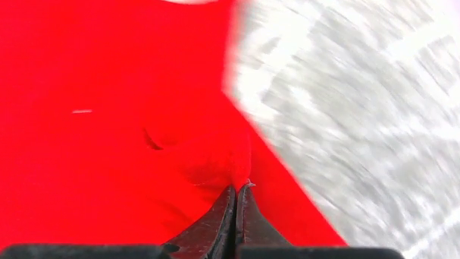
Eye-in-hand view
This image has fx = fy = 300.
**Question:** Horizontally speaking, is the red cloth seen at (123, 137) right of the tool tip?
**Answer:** no

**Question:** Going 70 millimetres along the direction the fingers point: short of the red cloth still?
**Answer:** no

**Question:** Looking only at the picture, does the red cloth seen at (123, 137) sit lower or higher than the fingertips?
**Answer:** higher

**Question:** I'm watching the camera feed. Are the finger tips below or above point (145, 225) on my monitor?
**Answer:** above

